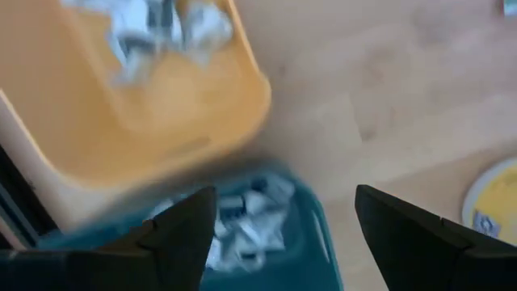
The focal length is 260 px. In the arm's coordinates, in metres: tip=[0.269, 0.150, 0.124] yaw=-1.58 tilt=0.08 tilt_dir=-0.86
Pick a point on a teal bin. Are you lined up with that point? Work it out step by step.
Teal bin: pixel (300, 269)
Going straight down, the gripper lands at: (264, 126)
Error right in the picture: about 0.034 m
Error up in the picture: about -0.139 m
Picture right, in the arm's axes = (cos(yaw), sin(yaw)) = (cos(-1.58), sin(-1.58)) = (-0.009, -1.000)
Picture up, in the arm's axes = (-sin(yaw), cos(yaw)) = (1.000, -0.009)
Move = error right * picture right + error up * picture up = 0.034 * (-0.009, -1.000) + (-0.139) * (1.000, -0.009) = (-0.139, -0.033) m
Target = tip + move = (0.269, 0.150) + (-0.139, -0.033) = (0.130, 0.117) m
Distance to move = sqrt((-0.139)^2 + (-0.033)^2) = 0.143 m
Lined up (within 0.02 m)? 0.143 >= 0.02, so no
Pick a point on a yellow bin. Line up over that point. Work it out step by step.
Yellow bin: pixel (117, 137)
Going straight down, the gripper lands at: (264, 126)
Error right in the picture: about -0.122 m
Error up in the picture: about -0.002 m
Picture right, in the arm's axes = (cos(yaw), sin(yaw)) = (cos(-1.58), sin(-1.58)) = (-0.009, -1.000)
Picture up, in the arm's axes = (-sin(yaw), cos(yaw)) = (1.000, -0.009)
Move = error right * picture right + error up * picture up = -0.122 * (-0.009, -1.000) + (-0.002) * (1.000, -0.009) = (-0.001, 0.122) m
Target = tip + move = (0.269, 0.150) + (-0.001, 0.122) = (0.268, 0.272) m
Distance to move = sqrt((-0.001)^2 + 0.122^2) = 0.122 m
Lined up before the move (within 0.02 m)? 0.122 >= 0.02, so no
